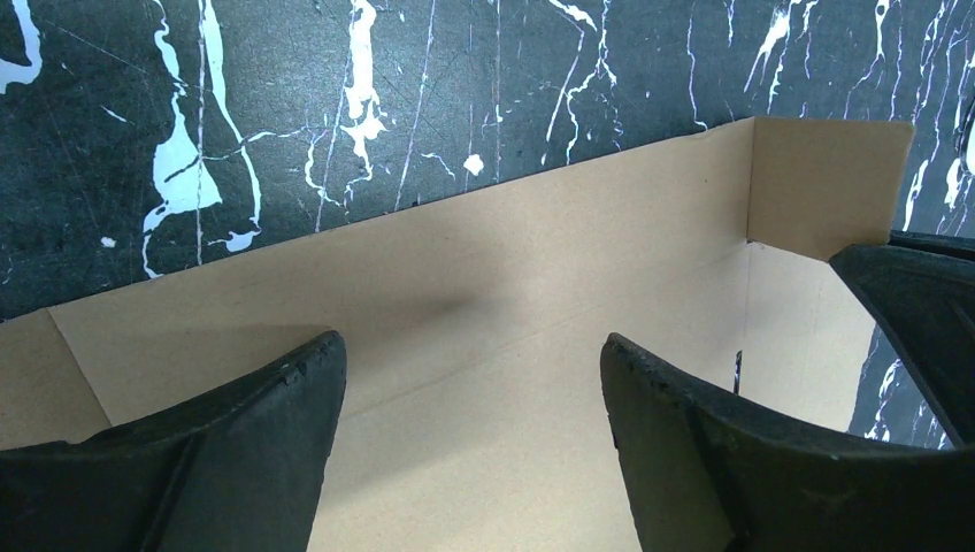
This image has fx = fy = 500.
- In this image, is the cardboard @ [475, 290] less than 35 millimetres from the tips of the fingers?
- yes
